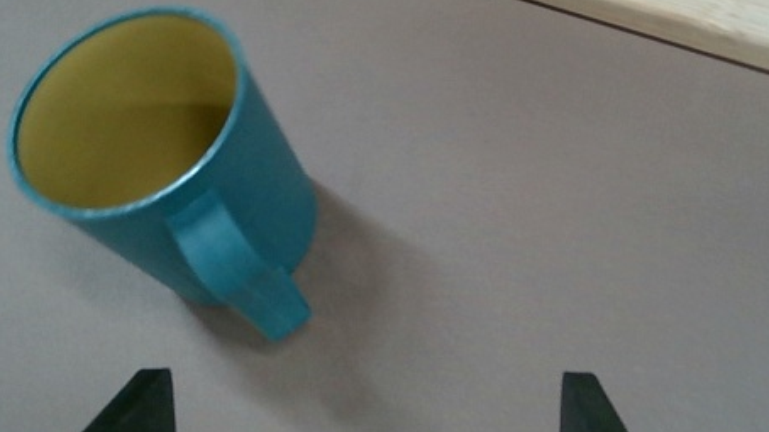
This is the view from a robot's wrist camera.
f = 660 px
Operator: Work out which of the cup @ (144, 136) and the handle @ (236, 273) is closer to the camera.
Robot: Pretty sure it's the handle.
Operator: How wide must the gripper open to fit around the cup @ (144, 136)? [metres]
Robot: About 0.074 metres, judging by the image.
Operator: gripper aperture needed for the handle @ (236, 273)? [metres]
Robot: Somewhere near 0.018 metres.
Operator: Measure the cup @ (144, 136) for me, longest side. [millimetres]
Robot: Approximately 118 millimetres.
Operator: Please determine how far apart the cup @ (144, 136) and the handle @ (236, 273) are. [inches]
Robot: About 3.8 inches, straight-line.
